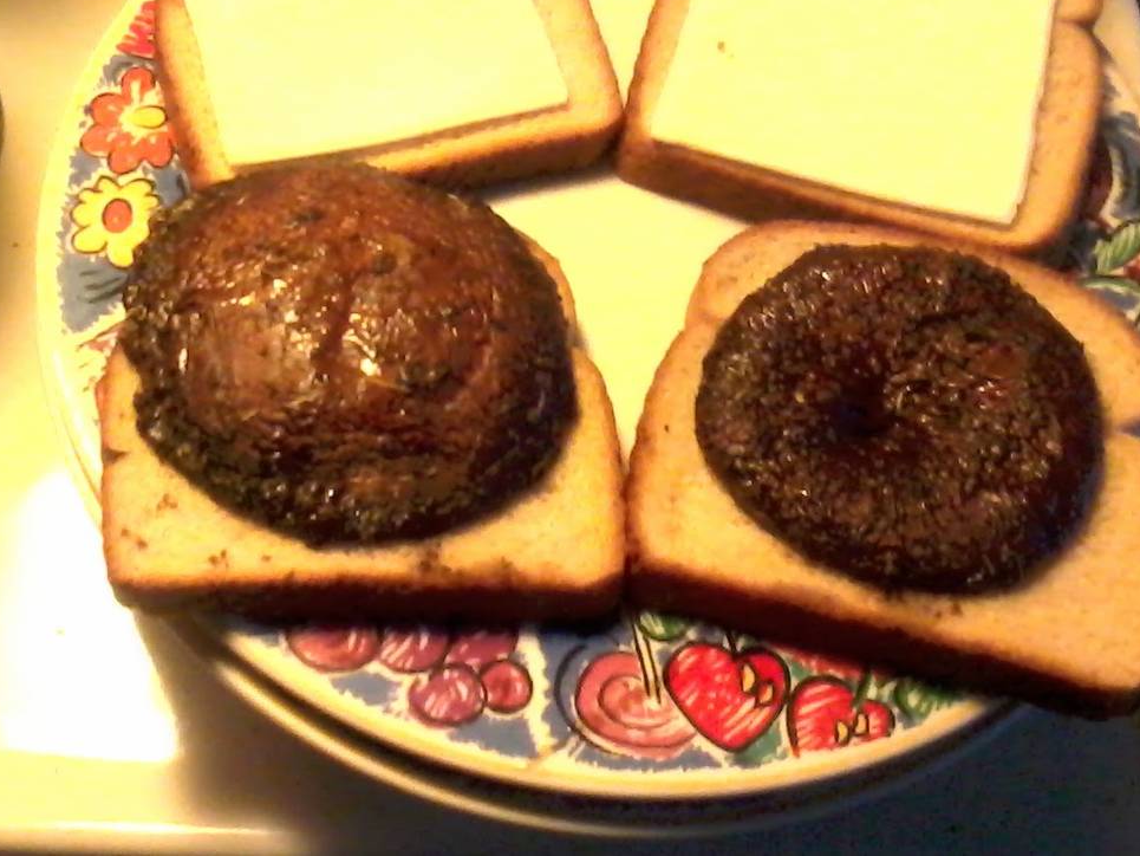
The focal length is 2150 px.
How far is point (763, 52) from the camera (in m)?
0.526
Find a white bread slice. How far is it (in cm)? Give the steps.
Location: (367, 582)
Endpoints: (108, 533), (618, 538)
Size in pixels = sqrt((618 - 108)^2 + (538 - 533)^2) = 510 px
Physical size ≈ 11.1 cm
Depth = focal length * physical size / size in pixels = 2150 * 11.1 / 510 = 46.8 cm
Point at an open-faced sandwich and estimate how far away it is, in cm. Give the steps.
Location: (354, 409)
Endpoints: (123, 332), (620, 501)
Size in pixels = sqrt((620 - 123)^2 + (501 - 332)^2) = 525 px
Physical size ≈ 11.3 cm
Depth = focal length * physical size / size in pixels = 2150 * 11.3 / 525 = 46.3 cm
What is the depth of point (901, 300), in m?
0.471
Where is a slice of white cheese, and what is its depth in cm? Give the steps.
Location: (867, 43)
Endpoints: (690, 11), (1044, 75)
Size in pixels = sqrt((1044 - 690)^2 + (75 - 11)^2) = 360 px
Physical size ≈ 8.8 cm
Depth = focal length * physical size / size in pixels = 2150 * 8.8 / 360 = 52.6 cm
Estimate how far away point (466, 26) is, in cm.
52.6
